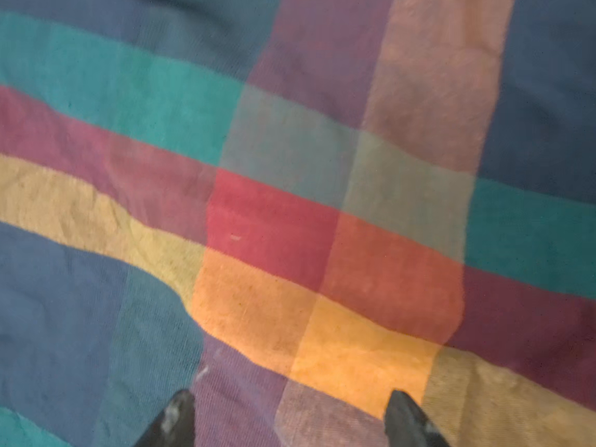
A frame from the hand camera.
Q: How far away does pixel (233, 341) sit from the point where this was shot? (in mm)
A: 158 mm
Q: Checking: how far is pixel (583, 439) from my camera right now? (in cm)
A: 13 cm
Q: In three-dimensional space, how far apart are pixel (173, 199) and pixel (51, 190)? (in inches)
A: 3 in
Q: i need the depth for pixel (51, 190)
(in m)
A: 0.19 m
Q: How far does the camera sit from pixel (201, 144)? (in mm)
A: 147 mm
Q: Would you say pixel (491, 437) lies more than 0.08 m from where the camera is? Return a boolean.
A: true
